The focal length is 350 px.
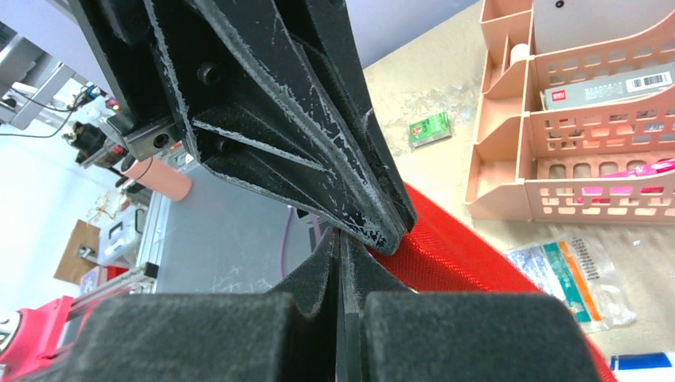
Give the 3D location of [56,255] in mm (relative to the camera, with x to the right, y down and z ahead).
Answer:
(-1771, 359, 2101)

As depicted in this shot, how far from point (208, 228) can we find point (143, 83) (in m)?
0.62

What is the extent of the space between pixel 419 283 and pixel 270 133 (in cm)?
7.5

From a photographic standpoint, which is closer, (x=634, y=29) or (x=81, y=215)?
(x=634, y=29)

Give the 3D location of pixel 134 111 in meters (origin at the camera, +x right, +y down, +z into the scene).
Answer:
(-0.070, -0.028, 0.115)

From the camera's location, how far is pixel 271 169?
0.429 ft

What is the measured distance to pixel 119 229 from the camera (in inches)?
50.73

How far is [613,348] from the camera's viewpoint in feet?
0.99

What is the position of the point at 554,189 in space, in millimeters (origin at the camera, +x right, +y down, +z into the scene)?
(196, -7, 320)

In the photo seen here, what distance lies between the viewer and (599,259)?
0.33 m

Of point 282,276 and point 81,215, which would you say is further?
point 81,215

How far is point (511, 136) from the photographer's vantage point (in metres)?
0.39

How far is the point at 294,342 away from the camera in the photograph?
39 millimetres

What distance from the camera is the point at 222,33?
80 millimetres

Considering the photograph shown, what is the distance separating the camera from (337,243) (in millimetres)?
120

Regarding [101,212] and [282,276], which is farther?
[101,212]

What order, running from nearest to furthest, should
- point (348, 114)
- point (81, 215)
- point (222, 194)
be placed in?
point (348, 114) → point (222, 194) → point (81, 215)

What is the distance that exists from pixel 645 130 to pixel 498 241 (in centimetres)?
17.5

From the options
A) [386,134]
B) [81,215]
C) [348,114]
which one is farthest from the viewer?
[81,215]

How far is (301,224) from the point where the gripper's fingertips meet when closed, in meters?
0.42

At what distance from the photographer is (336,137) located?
0.10 m

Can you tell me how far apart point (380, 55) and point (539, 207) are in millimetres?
473

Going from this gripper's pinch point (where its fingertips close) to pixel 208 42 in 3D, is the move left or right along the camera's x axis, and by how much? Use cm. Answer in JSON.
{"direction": "left", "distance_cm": 3.8}

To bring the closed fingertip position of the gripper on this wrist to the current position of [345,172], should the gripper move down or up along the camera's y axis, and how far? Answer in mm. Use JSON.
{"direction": "up", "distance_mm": 22}

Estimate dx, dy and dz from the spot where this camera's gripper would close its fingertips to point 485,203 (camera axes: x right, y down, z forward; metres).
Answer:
(0.157, -0.008, 0.230)

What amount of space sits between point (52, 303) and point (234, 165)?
927 mm

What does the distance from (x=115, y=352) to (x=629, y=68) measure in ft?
1.60
